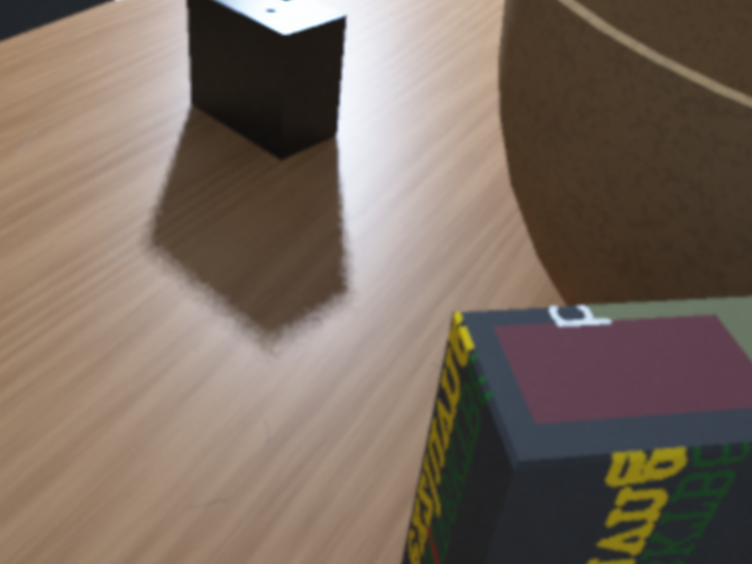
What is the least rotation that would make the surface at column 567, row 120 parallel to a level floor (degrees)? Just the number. 85
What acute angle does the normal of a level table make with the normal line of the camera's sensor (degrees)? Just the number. 50
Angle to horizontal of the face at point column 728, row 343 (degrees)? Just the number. 0
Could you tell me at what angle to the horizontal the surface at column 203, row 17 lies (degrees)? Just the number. 90
